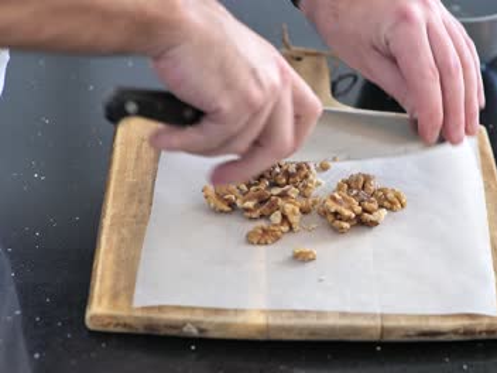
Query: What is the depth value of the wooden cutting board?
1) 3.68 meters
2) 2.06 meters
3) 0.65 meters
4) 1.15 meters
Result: 4
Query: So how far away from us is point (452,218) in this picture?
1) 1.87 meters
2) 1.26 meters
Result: 2
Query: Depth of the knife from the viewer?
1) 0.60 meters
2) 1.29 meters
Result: 2
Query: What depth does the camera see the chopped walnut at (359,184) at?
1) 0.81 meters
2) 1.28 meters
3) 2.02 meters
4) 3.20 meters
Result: 2
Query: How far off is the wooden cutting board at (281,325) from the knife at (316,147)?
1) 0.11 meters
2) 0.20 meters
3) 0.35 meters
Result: 2
